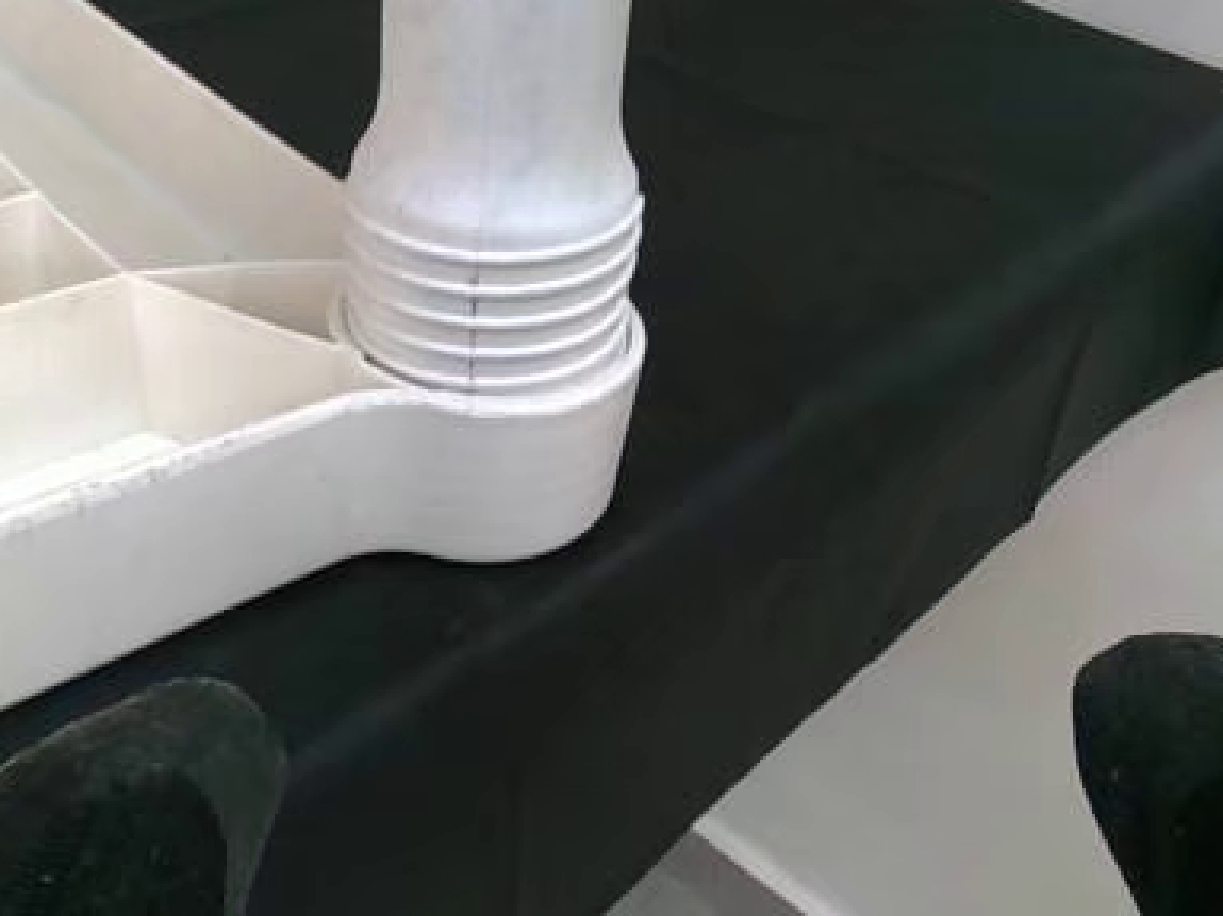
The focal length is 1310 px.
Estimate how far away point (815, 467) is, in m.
0.32
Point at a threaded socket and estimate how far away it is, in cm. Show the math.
Position in the image: (496, 323)
Opposite edges: (349, 302), (626, 296)
Apparent size = √((626 − 349)² + (302 − 296)²) = 277 px
Physical size ≈ 4.9 cm
Depth = focal length × physical size / apparent size = 1310 × 4.9 / 277 = 23.2 cm
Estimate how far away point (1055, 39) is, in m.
0.56
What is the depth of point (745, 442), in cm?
30.3
